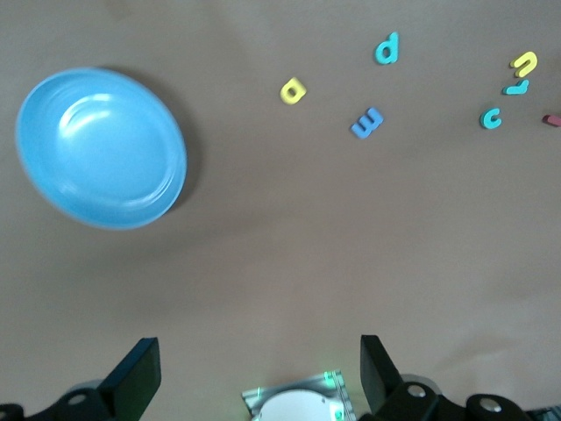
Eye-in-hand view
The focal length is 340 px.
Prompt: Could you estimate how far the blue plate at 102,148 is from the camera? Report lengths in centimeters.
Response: About 43.0 centimeters

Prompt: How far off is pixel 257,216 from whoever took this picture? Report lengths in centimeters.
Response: About 48.4 centimeters

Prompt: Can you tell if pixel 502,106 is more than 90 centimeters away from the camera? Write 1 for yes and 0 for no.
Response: 0

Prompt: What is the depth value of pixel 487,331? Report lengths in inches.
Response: About 23.6 inches

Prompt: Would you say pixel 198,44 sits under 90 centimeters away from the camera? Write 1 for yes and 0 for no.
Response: 1

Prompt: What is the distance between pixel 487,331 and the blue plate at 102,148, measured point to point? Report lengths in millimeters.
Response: About 685 millimeters

